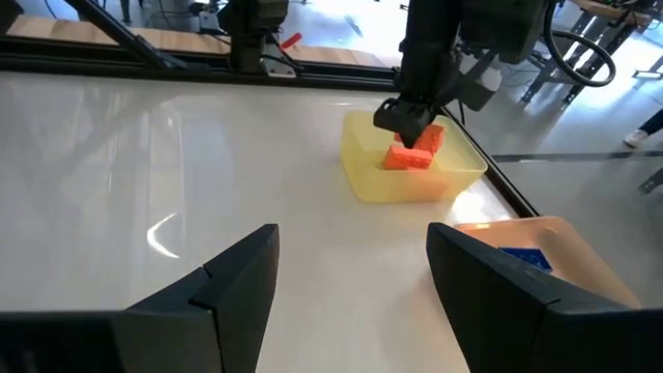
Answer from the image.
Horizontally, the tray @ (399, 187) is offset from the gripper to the right.
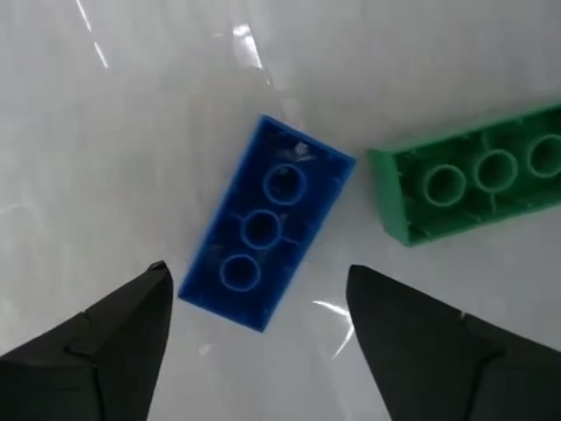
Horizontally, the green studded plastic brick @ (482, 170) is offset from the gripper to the right.
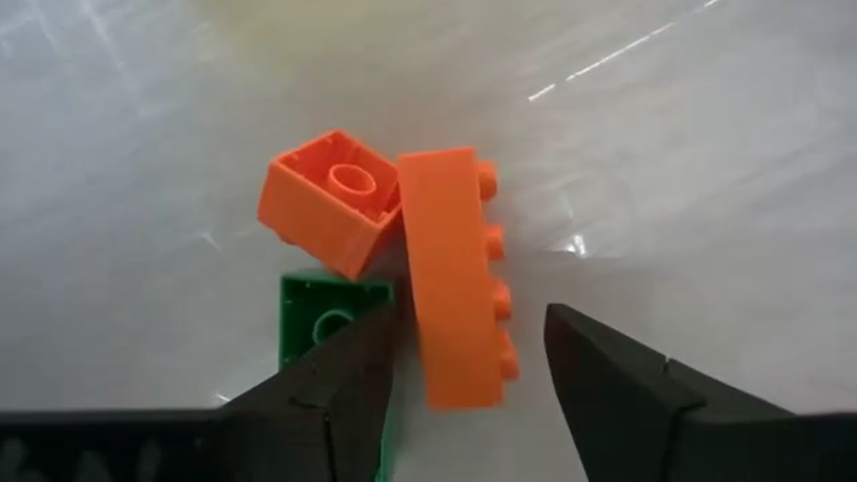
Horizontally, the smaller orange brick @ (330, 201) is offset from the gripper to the left.
